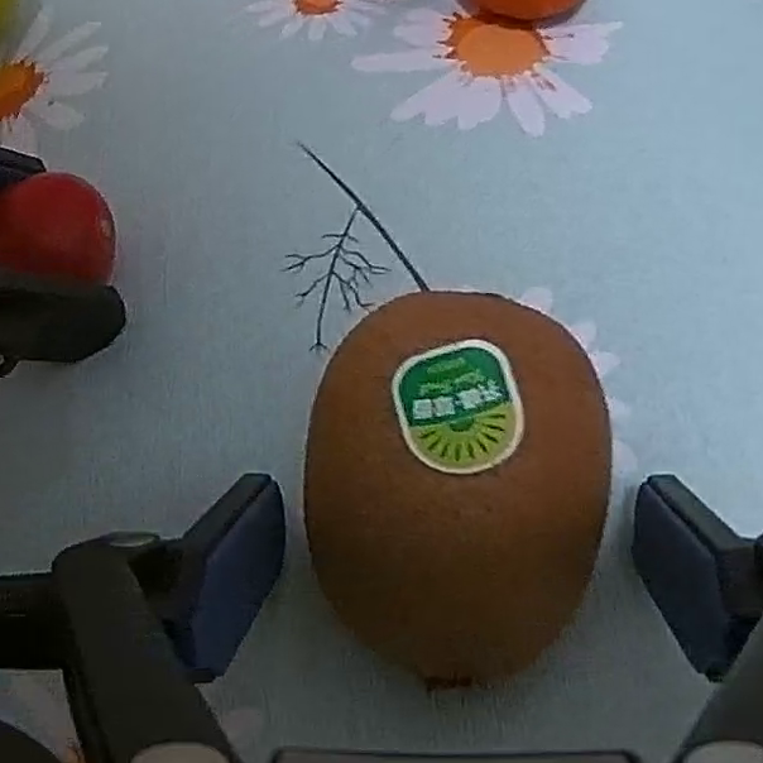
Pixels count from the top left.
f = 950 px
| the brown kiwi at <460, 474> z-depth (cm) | 11.8 |
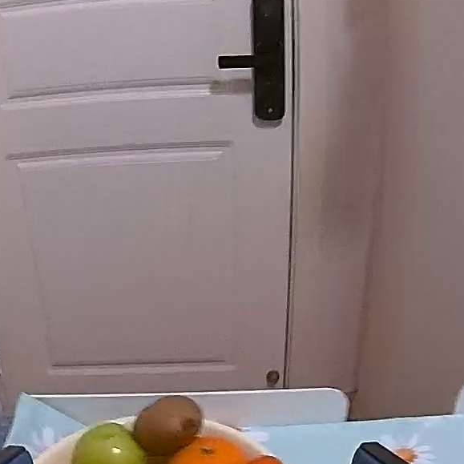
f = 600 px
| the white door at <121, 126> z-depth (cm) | 122.5 |
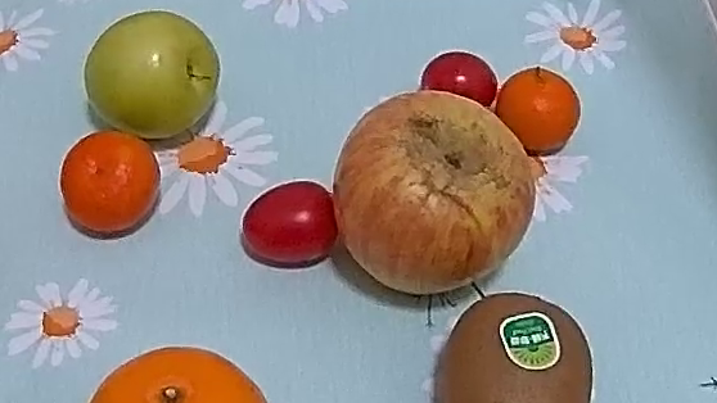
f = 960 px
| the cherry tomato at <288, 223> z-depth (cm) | 35.3 |
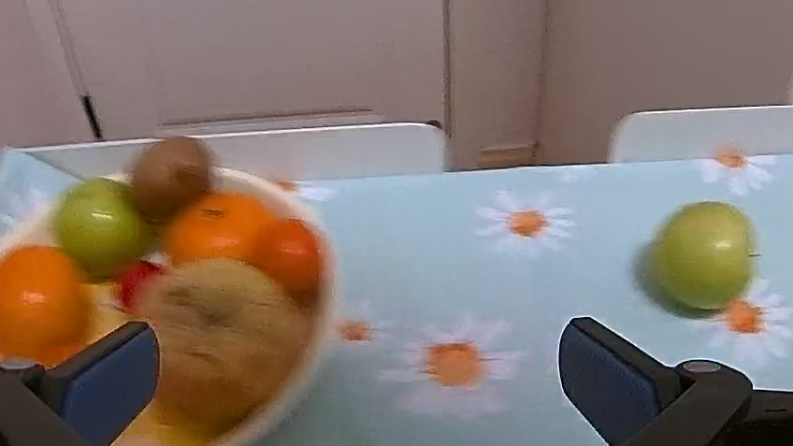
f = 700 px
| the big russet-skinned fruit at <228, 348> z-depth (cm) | 25.6 |
